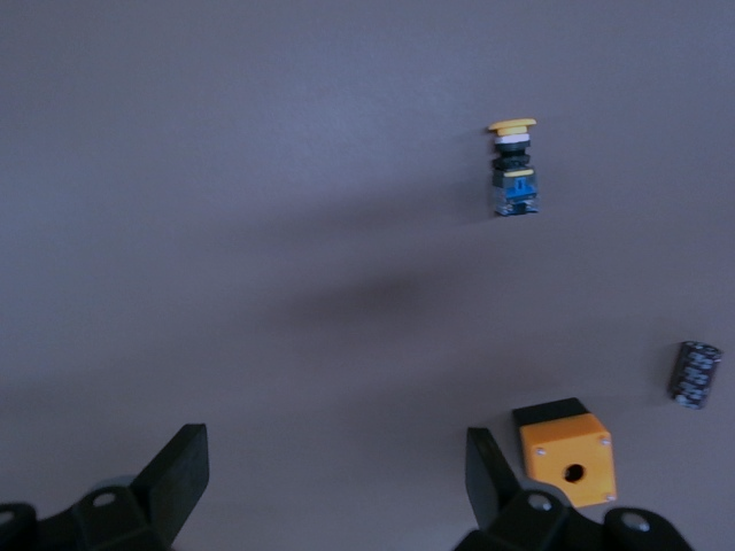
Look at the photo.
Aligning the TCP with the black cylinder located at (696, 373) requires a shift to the right.
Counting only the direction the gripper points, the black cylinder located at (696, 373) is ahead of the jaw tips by 26.1 cm.
